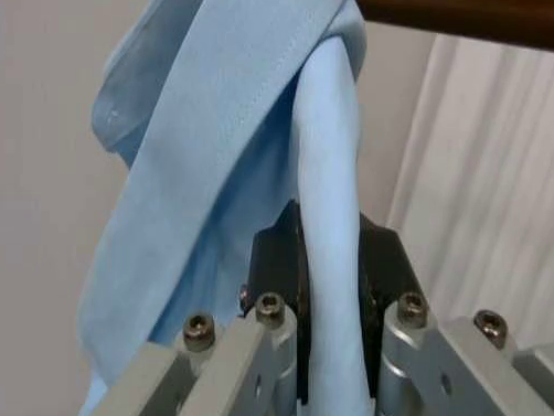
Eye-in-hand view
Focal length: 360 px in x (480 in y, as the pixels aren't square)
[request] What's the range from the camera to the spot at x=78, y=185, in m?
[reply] Roughly 0.520 m.
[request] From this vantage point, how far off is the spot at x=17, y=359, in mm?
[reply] Roughly 545 mm.
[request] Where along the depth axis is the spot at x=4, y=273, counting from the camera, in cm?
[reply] Roughly 51.2 cm.
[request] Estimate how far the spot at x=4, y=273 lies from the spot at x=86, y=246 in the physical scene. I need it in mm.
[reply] Roughly 109 mm.
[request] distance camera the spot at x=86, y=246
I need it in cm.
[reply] Roughly 54.4 cm.
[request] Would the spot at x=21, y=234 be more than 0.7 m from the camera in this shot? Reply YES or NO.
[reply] NO.
